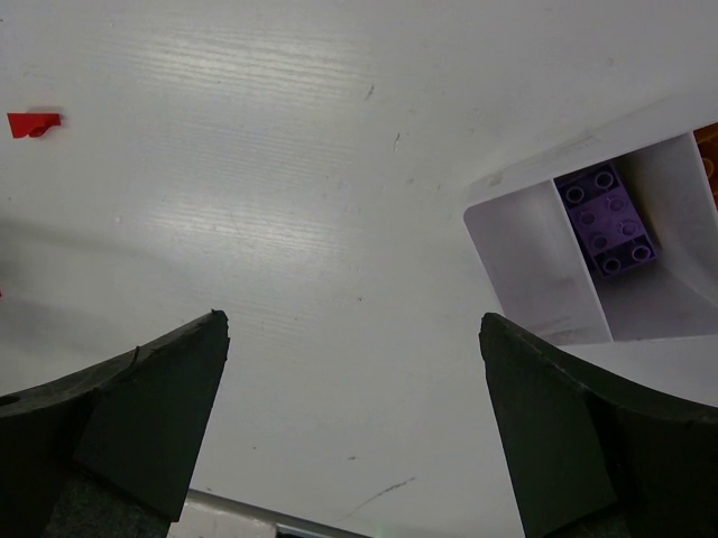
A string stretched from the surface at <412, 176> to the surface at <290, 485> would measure twelve inches.
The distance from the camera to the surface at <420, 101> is eleven inches.
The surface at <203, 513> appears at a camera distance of eighteen inches.
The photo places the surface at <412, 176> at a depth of twelve inches.
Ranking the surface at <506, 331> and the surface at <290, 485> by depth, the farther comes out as the surface at <290, 485>.
